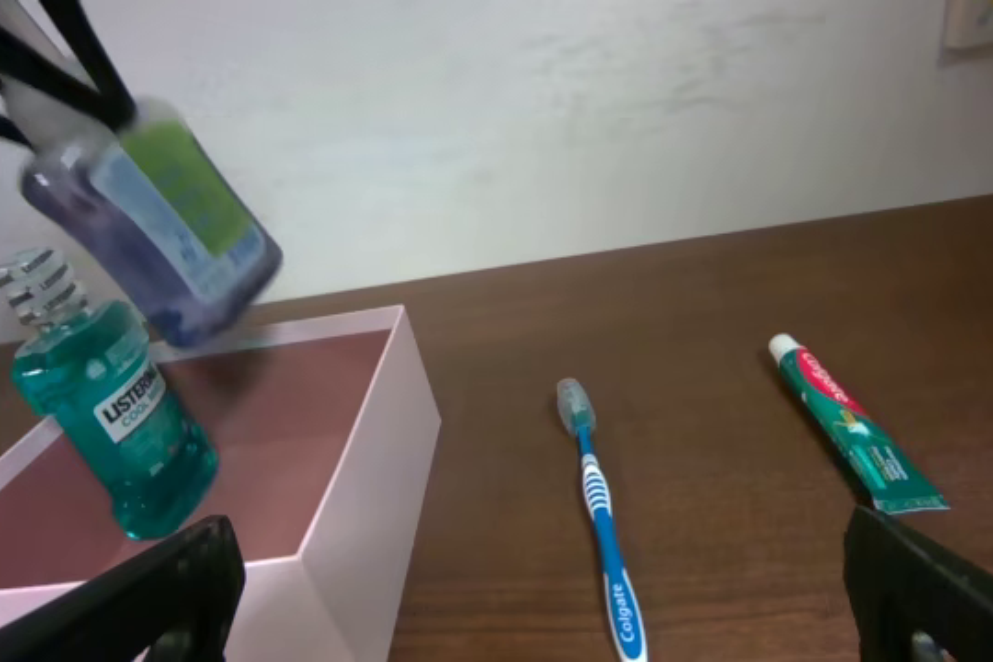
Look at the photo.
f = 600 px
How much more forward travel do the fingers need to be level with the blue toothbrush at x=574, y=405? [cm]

about 25cm

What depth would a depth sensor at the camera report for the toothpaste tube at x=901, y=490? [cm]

about 28cm

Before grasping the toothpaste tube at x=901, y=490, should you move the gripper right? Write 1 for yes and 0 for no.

1

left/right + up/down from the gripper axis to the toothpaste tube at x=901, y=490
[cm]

right by 18cm, down by 12cm

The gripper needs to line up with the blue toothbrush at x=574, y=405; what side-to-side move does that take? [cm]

right by 3cm

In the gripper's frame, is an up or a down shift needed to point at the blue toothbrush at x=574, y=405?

down

